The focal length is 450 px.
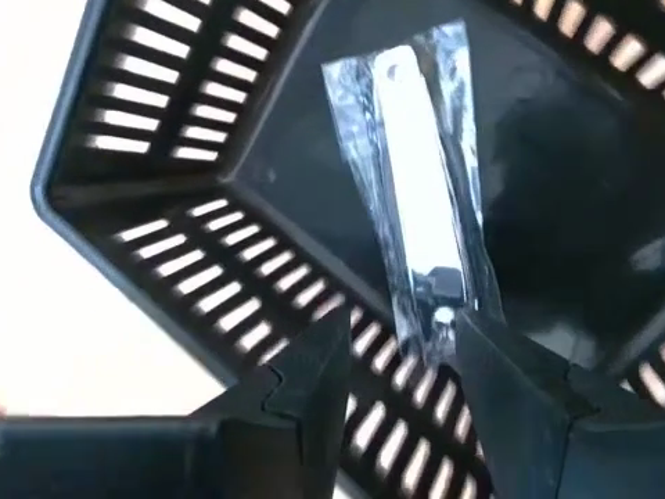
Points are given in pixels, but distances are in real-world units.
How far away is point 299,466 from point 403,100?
8.8cm

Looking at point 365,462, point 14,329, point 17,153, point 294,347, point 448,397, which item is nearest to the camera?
point 294,347

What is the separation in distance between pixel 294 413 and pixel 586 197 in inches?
3.55

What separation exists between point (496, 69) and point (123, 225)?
0.334ft

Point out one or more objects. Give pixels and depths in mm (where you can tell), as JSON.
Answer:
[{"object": "black slotted bin", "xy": [196, 209], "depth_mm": 135}, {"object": "clear wrapper", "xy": [413, 209]}]

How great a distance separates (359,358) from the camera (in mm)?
124

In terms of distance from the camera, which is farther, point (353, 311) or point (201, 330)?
point (353, 311)

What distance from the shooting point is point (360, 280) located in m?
0.138

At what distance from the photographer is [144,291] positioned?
10.5 cm

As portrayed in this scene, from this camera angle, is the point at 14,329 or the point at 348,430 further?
the point at 14,329

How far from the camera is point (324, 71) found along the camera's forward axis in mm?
122

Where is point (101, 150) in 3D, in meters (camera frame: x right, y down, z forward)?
(-0.058, -0.025, 0.118)

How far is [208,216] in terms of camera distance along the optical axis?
0.135 m

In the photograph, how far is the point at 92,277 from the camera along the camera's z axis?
18.8 cm

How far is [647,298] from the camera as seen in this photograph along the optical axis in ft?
0.349

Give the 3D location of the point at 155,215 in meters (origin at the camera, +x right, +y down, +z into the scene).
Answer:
(-0.048, -0.009, 0.125)

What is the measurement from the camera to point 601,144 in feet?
0.343

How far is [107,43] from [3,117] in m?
0.121
